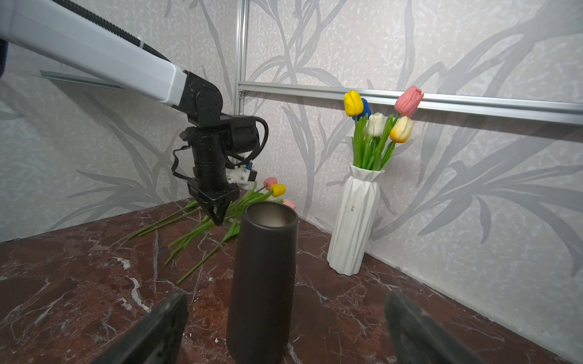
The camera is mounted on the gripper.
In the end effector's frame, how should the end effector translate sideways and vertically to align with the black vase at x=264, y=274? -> 0.021 meters left and 0.112 meters down
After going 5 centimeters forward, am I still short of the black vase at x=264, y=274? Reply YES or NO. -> YES
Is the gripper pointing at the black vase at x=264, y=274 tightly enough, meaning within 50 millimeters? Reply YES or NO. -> NO
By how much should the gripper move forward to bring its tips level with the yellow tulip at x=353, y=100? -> 0.341 meters
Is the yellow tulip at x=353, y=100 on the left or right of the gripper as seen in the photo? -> right
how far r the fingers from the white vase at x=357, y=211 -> 0.376 meters
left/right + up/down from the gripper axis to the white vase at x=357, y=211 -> 0.160 meters right and 0.159 meters down
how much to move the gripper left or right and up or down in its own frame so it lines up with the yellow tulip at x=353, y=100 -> 0.133 meters right and 0.045 meters up
